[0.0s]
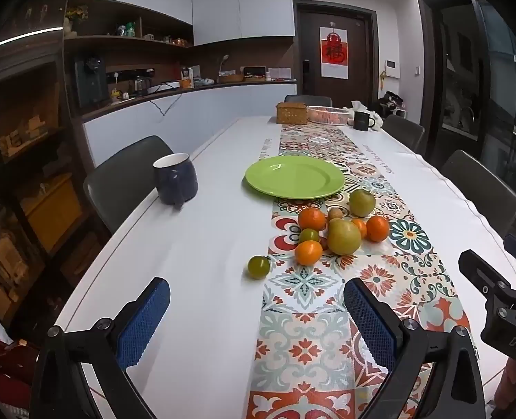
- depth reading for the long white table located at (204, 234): 333 millimeters
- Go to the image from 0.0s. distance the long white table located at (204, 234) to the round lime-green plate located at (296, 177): 248 millimeters
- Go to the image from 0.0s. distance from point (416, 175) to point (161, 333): 711 millimeters
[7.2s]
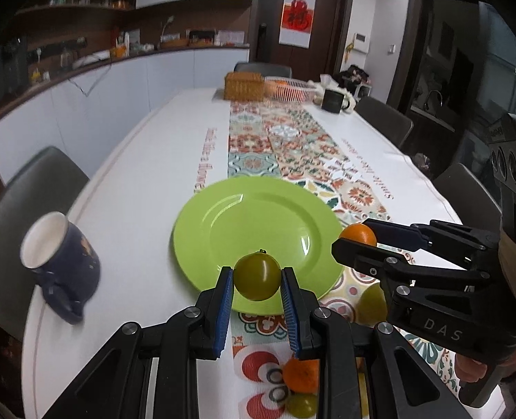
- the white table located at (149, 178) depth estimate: 350 millimeters
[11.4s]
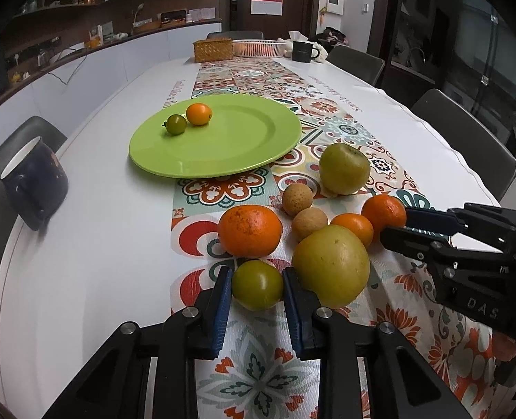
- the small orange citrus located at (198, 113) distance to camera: 253 millimeters
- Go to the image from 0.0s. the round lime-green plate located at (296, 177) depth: 473 millimeters
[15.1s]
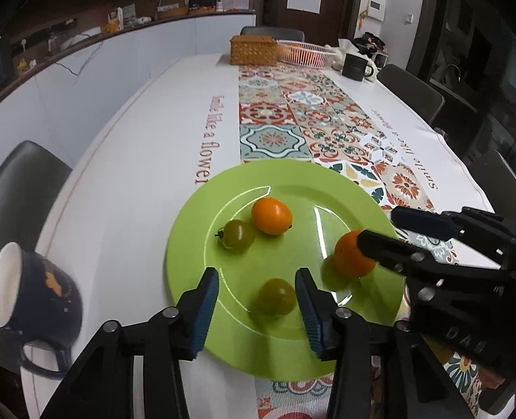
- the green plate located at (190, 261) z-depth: 164 millimeters
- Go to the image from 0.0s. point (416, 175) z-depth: 504 millimeters
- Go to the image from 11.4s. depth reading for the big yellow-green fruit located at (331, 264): 102 millimeters
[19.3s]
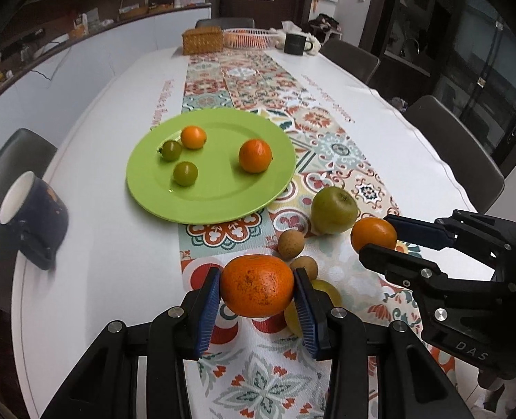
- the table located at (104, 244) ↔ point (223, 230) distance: 141 millimeters
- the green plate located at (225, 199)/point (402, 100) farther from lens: point (402, 100)
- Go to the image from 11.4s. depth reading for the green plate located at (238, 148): 234 millimeters
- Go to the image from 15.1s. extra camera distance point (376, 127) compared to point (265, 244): 183 millimeters
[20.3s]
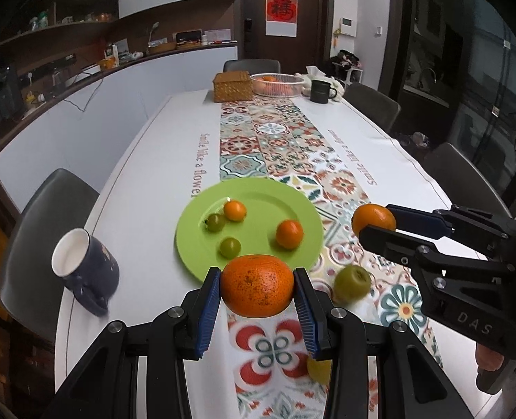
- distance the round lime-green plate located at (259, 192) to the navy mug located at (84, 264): 298 millimeters
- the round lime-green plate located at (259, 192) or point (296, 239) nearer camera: point (296, 239)
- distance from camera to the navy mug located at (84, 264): 187 millimeters
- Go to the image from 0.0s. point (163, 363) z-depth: 160 millimeters
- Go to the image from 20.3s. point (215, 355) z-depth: 199 millimeters
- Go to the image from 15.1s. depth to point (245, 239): 173 millimeters
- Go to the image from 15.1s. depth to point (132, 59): 1008 millimeters
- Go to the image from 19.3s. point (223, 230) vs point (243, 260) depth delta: 107 millimeters
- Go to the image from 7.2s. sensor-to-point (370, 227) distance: 152 millimeters
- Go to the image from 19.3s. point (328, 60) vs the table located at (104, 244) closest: the table located at (104, 244)
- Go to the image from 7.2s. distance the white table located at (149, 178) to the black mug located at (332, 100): 758 millimeters
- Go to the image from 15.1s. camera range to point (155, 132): 314 millimeters
